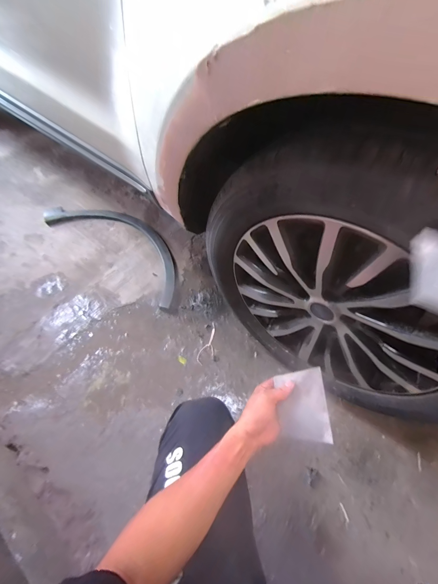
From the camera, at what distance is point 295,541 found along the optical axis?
62.3 cm

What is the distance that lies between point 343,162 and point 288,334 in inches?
18.66

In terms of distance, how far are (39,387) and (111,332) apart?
0.860ft

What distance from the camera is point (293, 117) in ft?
1.236

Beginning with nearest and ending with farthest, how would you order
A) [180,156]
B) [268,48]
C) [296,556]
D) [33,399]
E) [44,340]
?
[268,48], [180,156], [296,556], [33,399], [44,340]

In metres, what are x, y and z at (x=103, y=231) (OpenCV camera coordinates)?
(-0.512, -0.270, 1.161)

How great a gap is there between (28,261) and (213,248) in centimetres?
85.9

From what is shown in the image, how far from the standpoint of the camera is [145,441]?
2.423ft

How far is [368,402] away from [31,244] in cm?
140.8

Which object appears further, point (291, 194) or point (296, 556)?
point (296, 556)

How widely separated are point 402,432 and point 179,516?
694mm

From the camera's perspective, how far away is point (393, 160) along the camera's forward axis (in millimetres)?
321

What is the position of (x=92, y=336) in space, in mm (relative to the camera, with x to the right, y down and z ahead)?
(-439, 156, 909)

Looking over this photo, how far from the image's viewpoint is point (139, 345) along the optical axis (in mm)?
891

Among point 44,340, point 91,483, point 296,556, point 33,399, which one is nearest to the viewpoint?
point 296,556

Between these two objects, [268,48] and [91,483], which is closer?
[268,48]

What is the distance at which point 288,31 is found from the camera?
25.0cm

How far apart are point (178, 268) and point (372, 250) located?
779 mm

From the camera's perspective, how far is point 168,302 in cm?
97.9

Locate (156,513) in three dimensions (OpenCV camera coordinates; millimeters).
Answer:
(-91, 321, 380)

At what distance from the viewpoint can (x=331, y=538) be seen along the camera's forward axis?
2.050 feet

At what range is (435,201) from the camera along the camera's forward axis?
306 millimetres

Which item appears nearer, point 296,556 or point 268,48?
point 268,48
